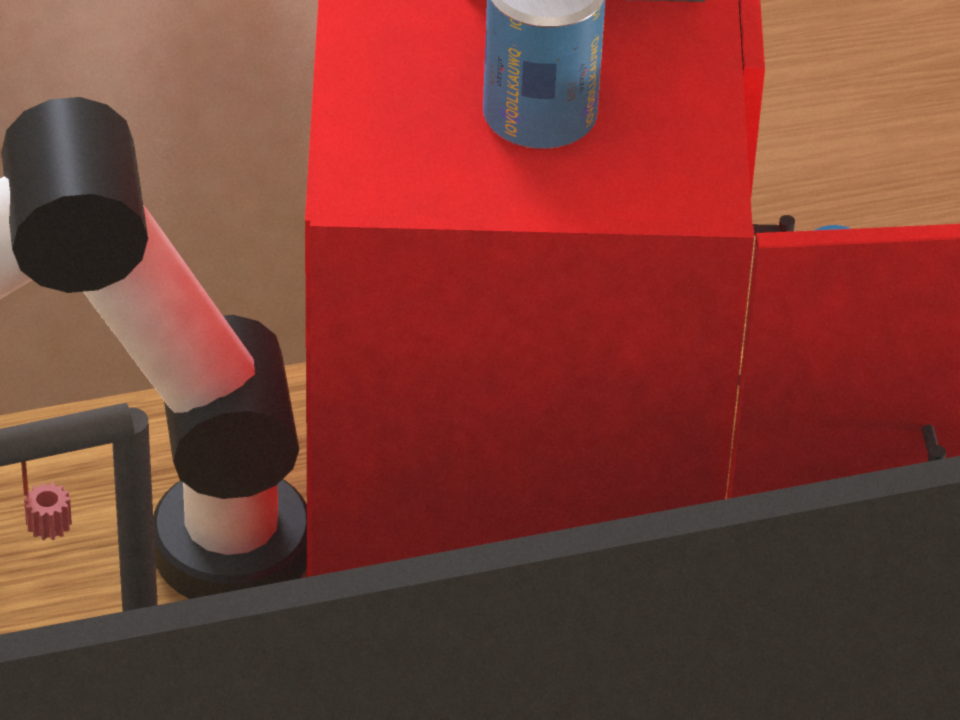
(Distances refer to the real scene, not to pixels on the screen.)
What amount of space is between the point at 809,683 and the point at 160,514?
67.9cm

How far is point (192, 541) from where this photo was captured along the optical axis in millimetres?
2763

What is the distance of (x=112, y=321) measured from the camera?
257.9cm

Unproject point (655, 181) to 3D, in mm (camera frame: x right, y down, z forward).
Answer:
(112, -113, 2374)

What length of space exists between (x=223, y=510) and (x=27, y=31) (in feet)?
1.879

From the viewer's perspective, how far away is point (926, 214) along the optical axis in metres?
4.050

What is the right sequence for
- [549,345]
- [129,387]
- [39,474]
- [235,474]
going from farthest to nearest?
[129,387] → [39,474] → [235,474] → [549,345]

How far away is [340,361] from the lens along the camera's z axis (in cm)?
242.0

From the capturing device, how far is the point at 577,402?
8.021 ft

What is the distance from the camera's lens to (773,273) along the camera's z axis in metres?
2.351

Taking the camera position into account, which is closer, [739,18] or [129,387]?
[739,18]

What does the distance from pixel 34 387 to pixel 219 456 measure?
0.771 metres

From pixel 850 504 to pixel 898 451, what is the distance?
12.94 inches

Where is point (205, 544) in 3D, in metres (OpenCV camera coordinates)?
(-0.202, 0.136, 2.754)

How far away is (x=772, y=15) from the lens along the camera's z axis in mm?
4281

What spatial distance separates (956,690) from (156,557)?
2.328 feet

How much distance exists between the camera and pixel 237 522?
273.1cm

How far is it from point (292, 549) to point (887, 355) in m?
0.549

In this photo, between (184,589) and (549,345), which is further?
(184,589)

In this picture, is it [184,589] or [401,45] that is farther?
[184,589]

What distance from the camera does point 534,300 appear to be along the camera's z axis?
7.806 feet

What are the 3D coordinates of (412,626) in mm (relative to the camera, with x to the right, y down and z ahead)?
(-38, 152, 2129)

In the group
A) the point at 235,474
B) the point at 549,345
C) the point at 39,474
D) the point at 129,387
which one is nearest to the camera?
the point at 549,345
